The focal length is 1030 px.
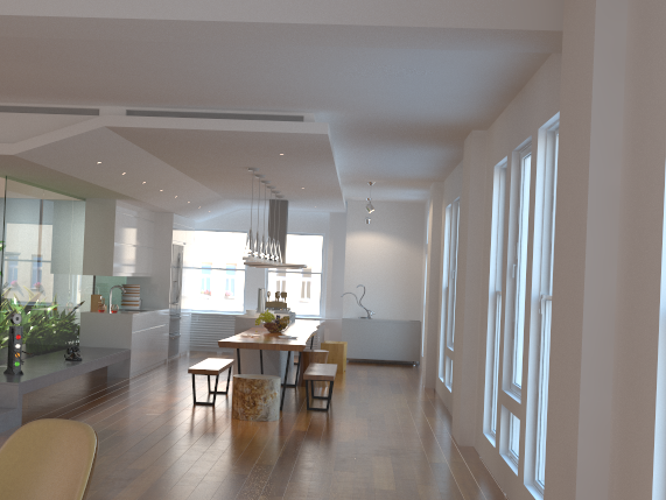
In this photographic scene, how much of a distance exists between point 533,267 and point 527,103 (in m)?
1.16

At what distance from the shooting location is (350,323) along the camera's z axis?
1713 centimetres

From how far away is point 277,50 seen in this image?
6087mm

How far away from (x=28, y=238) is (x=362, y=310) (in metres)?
7.66

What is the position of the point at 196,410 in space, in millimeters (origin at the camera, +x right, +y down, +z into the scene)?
(-1364, 1607, 10263)

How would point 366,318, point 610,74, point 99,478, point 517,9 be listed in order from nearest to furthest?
point 610,74 < point 517,9 < point 99,478 < point 366,318

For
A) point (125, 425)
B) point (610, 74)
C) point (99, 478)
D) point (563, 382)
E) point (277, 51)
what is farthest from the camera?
point (125, 425)

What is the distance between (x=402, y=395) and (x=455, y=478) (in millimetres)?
5167

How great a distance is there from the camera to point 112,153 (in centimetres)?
949

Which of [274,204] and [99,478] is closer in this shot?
[99,478]

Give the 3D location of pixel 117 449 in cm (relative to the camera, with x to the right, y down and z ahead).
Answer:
(-165, 153, 786)

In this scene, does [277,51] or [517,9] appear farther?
[277,51]

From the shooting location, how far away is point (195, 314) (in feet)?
59.6

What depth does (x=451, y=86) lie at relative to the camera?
276 inches

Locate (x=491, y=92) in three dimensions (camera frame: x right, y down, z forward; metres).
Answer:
(1.09, -1.08, 7.16)

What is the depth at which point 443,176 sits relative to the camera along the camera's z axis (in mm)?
12918

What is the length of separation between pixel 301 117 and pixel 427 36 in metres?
3.22

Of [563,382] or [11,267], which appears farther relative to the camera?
[11,267]

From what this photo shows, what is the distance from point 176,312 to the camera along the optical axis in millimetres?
16082

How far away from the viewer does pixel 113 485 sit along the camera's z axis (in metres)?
6.54

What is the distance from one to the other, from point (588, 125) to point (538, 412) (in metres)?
2.42

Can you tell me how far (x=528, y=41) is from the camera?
529 cm

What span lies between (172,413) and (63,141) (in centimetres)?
303
